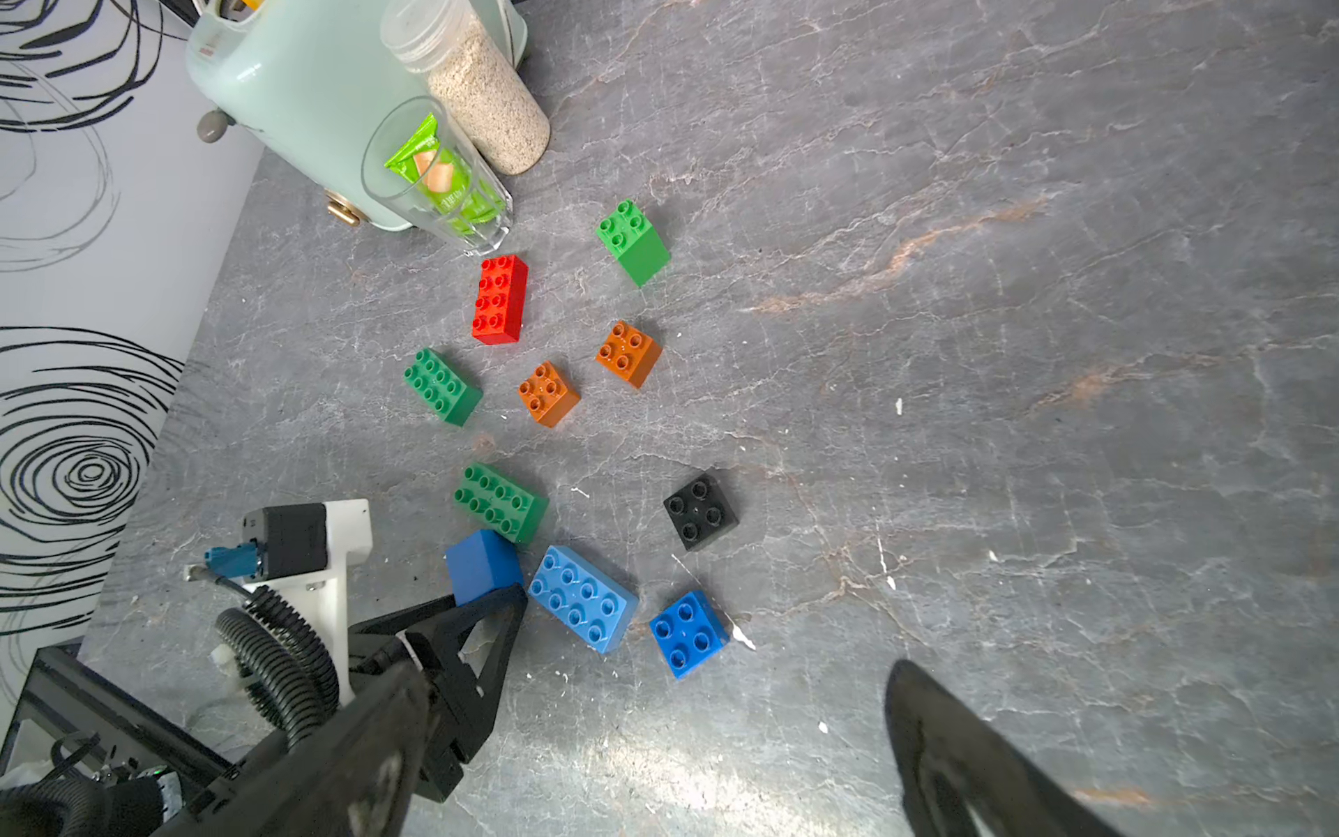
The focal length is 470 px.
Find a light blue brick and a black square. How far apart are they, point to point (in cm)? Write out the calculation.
Light blue brick: at (574, 591), depth ≈ 28.9 cm
Black square: at (699, 510), depth ≈ 27.2 cm
Offset across the image ≈ 9.1 cm
Depth offset = 28.9 − 27.2 = 1.7 cm
Total distance = √(offset across the image² + depth offset²) = √(9.1² + 1.7²) = 9.3 cm
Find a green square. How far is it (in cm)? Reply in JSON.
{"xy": [453, 399], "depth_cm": 36.4}
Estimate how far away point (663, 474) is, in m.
0.307
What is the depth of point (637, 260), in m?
0.327
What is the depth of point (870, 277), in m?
0.289
